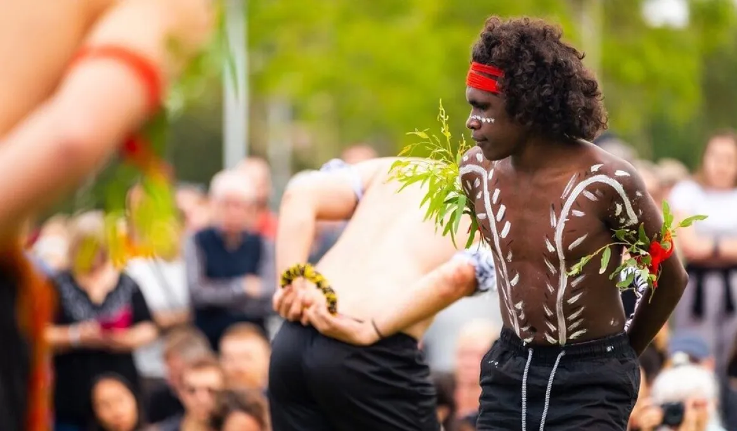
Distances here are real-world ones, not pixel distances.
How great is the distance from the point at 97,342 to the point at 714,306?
4158 millimetres

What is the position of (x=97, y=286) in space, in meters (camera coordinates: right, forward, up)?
(-1.78, 16.12, -0.47)

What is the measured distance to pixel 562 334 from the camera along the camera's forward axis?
7.81 m

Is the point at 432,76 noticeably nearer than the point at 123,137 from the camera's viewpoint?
No

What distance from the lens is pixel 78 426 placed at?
50.3 ft

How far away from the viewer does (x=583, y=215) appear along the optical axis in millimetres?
7617

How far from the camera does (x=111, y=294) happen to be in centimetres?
1625

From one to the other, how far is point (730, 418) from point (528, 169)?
6798 mm

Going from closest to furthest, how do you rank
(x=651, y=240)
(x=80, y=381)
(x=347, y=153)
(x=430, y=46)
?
(x=651, y=240) < (x=80, y=381) < (x=347, y=153) < (x=430, y=46)

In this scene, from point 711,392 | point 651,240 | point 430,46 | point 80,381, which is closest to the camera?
point 651,240

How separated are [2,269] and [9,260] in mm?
60

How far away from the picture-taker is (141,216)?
12.1 ft

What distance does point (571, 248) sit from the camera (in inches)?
302

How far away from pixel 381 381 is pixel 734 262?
732cm

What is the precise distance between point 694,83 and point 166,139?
40.2m

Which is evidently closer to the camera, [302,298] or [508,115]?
[508,115]

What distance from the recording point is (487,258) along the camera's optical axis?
369 inches

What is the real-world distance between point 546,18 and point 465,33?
109 ft

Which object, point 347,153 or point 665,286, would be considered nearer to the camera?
point 665,286

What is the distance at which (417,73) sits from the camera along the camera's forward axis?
140 ft

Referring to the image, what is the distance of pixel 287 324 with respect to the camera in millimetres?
9836

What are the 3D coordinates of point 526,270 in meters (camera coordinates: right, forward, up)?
(0.51, 7.87, -0.18)

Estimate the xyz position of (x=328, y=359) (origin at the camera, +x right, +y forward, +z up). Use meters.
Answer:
(-0.16, 9.48, -0.56)
